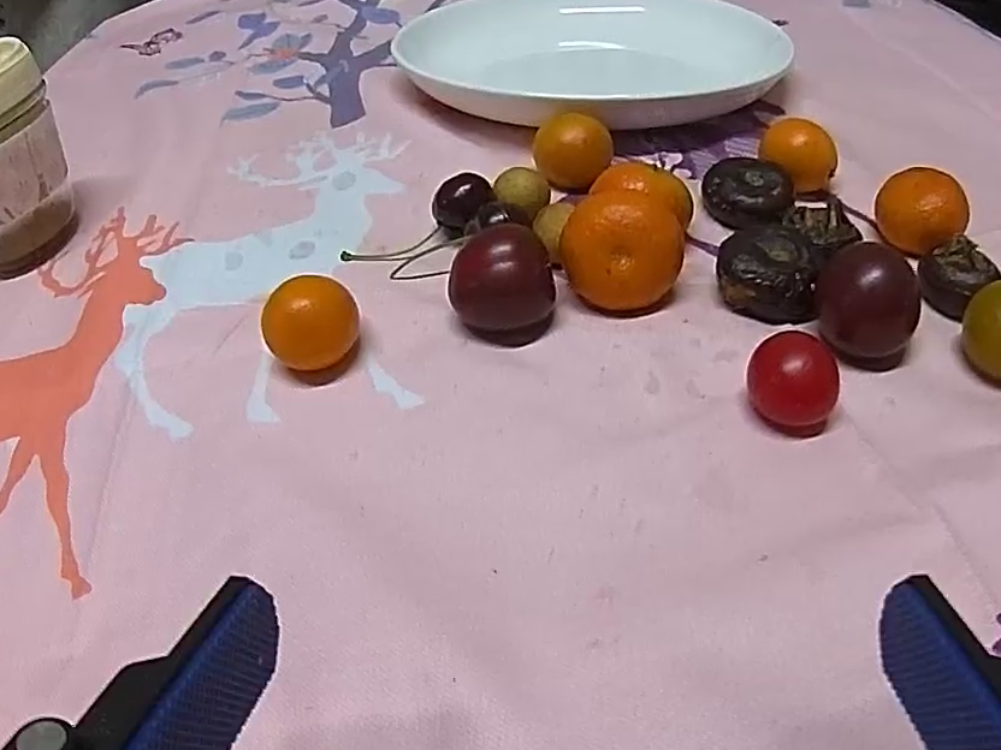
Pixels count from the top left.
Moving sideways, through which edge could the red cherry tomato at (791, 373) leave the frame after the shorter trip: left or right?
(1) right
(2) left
1
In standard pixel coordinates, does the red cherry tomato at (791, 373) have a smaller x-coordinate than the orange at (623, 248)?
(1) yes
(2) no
2
